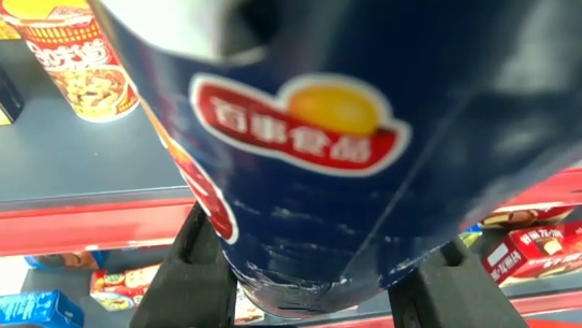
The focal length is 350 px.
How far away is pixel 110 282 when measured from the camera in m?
0.551

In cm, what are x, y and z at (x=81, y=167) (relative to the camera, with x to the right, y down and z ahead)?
(-18.6, 0.3, 30.3)

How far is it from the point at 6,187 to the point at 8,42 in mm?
229

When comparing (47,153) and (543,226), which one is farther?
(543,226)

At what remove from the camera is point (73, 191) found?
286mm

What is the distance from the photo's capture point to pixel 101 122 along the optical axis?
13.30 inches

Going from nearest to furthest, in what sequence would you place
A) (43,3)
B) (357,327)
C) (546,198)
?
(43,3)
(546,198)
(357,327)

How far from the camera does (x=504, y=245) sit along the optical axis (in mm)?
658

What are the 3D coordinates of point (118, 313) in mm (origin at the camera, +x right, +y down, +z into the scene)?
(-305, 264, 598)

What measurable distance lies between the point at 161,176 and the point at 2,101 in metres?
0.170

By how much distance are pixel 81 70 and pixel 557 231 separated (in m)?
0.774

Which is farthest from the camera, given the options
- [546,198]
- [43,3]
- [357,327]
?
[357,327]

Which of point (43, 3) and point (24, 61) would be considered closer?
point (43, 3)

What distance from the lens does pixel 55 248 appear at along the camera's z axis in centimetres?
28.6

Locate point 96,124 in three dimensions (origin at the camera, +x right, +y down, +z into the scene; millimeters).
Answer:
(-190, -39, 335)

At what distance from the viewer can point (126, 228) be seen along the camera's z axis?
0.293 m

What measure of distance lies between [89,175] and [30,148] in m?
0.070

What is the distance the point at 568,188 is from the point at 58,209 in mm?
468

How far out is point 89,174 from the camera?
29.8 centimetres

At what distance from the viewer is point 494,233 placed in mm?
716

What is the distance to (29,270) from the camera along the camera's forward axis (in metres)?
0.609

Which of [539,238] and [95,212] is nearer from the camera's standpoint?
[95,212]

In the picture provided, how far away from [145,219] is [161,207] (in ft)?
0.061
